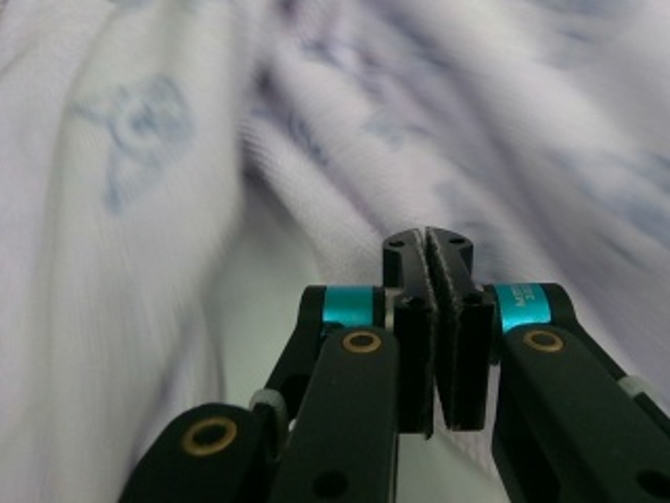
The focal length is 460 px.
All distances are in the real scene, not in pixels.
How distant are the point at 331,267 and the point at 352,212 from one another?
1.6 cm

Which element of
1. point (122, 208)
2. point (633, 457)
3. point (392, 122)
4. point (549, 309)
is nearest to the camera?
point (633, 457)

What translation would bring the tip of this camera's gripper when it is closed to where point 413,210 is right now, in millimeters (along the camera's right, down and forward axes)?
(2, -17, 9)

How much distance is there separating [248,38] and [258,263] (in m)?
0.074

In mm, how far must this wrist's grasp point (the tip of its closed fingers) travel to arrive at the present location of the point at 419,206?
21

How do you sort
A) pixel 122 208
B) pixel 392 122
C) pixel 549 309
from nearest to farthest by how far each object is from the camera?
1. pixel 549 309
2. pixel 122 208
3. pixel 392 122

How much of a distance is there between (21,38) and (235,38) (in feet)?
0.234

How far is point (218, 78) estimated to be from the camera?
0.139m

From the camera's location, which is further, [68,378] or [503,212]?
[503,212]

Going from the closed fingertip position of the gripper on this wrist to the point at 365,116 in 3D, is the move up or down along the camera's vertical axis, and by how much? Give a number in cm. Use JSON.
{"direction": "up", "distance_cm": 4.7}

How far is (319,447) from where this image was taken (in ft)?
0.167

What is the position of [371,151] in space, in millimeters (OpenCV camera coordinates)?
(11, -28, 128)

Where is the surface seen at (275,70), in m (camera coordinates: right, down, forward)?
(-0.019, -0.060, 0.152)

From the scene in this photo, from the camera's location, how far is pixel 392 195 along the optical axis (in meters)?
0.122

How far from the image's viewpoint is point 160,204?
4.60 inches

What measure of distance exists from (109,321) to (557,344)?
0.089 meters

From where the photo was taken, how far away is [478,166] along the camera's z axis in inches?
4.99

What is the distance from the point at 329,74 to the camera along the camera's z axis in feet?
0.474

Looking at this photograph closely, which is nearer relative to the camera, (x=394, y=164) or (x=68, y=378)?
(x=68, y=378)

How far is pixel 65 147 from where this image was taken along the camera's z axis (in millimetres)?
122

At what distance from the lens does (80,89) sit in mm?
137

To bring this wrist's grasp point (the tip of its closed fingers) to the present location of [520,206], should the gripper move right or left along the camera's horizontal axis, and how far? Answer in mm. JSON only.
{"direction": "right", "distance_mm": 31}

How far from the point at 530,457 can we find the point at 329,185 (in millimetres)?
88

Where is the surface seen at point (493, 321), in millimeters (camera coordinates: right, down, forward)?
(28, 12, 78)

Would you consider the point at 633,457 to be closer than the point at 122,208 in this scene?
Yes

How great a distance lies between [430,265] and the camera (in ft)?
0.314
